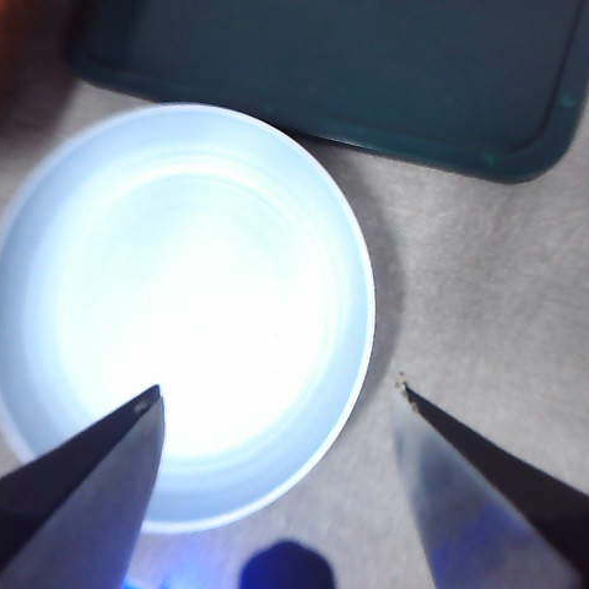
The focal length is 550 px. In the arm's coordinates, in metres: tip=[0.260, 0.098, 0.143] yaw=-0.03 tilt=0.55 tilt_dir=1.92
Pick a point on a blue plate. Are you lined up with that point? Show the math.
Blue plate: at (177, 308)
Spot straight below the gripper: (336, 385)
Error right in the image ≈ -0.081 m
Error up in the image ≈ 0.038 m
Image right, in the arm's axes = (cos(yaw), sin(yaw)) = (cos(-0.03), sin(-0.03)) = (1.000, -0.030)
Image up, in the arm's axes = (-sin(yaw), cos(yaw)) = (0.030, 1.000)
Move = error right × image right + error up × image up = -0.081 × (1.000, -0.030) + 0.038 × (0.030, 1.000) = (-0.080, 0.040) m
New position = tip + move = (0.260, 0.098) + (-0.080, 0.040) = (0.180, 0.138) m
Length of the move = √((-0.080)² + 0.040²) = 0.089 m
Lined up (within 0.02 m)? 0.089 ≥ 0.02, so no
